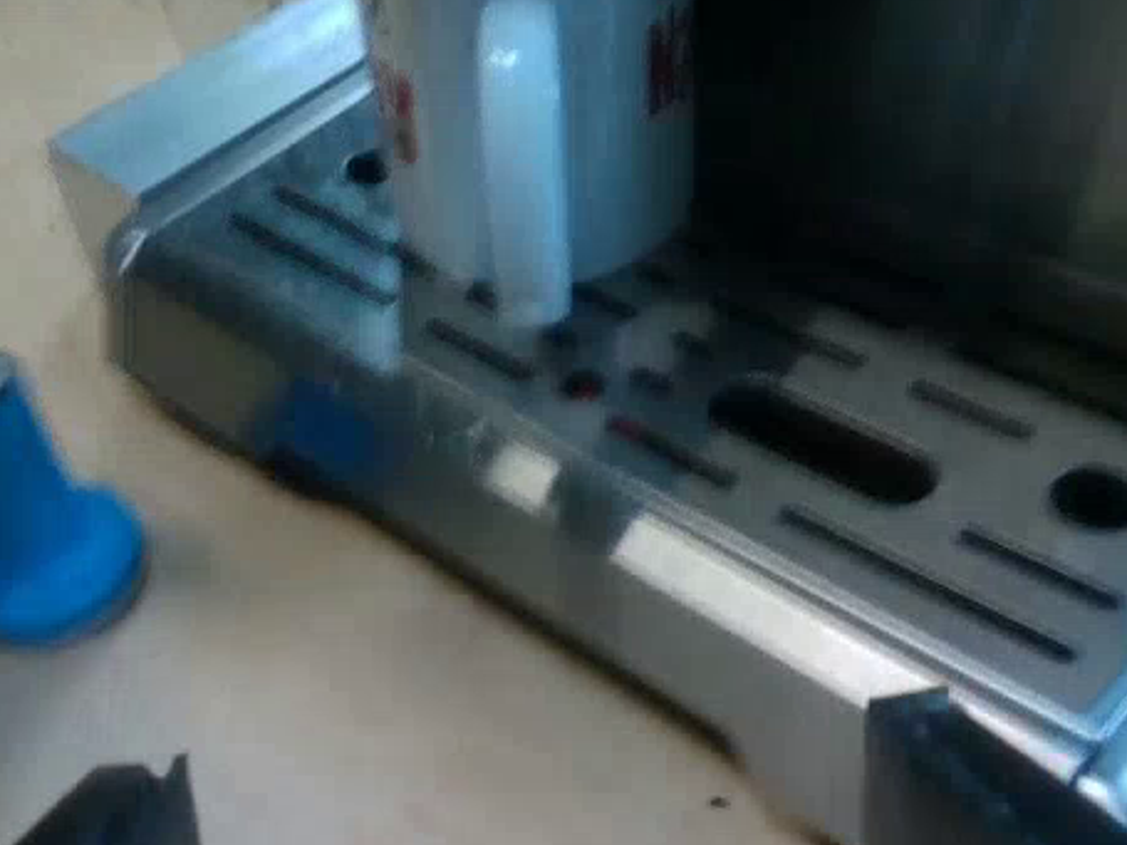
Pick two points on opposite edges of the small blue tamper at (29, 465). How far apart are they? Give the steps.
Actual span ≈ 7.5 cm
Edges: (9, 352), (61, 640)
Span in the image = √((61 − 9)² + (640 − 352)²) = 293 px
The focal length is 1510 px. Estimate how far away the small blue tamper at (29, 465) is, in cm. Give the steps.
Distance from the camera = focal length × actual span / span in the image = 1510 × 7.5 / 293 = 38.7 cm
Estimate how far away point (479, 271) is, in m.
0.383
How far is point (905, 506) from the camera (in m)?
0.314
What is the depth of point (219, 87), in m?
0.482
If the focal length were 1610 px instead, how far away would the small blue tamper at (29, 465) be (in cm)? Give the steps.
Distance from the camera = focal length × actual span / span in the image = 1610 × 7.5 / 293 = 41.2 cm
